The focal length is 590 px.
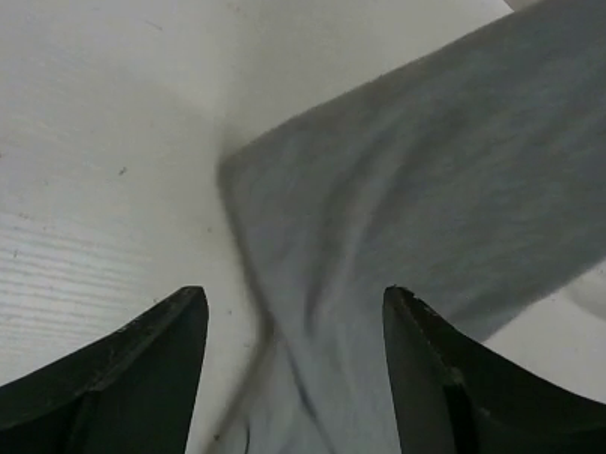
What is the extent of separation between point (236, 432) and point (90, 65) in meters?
0.20

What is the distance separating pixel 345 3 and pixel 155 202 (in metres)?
0.24

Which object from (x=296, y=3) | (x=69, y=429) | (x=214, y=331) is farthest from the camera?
(x=296, y=3)

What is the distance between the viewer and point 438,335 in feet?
0.34

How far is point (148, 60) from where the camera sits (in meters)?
0.31

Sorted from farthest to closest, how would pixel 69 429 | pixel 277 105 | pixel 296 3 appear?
1. pixel 296 3
2. pixel 277 105
3. pixel 69 429

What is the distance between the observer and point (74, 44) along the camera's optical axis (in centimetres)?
27.9

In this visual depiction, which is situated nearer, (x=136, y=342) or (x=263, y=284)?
(x=136, y=342)

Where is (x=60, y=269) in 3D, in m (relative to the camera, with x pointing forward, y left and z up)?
(0.252, 0.104, -0.018)

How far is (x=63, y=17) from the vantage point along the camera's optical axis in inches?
10.94

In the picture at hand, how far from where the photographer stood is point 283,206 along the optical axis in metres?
0.32

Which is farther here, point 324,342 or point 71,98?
point 324,342

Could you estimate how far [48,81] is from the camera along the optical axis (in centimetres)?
26.6

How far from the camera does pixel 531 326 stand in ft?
1.81

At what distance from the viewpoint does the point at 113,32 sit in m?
0.29

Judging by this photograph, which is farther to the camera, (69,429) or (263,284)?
(263,284)

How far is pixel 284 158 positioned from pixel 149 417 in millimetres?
221

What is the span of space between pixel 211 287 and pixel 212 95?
10.9 centimetres

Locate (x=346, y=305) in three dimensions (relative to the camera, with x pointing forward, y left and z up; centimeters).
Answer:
(32.8, -2.5, -4.4)

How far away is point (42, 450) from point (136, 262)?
0.22 metres

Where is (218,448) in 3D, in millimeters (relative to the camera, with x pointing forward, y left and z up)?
(288, 42, -110)

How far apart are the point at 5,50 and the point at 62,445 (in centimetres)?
23.5

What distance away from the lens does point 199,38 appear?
1.097ft
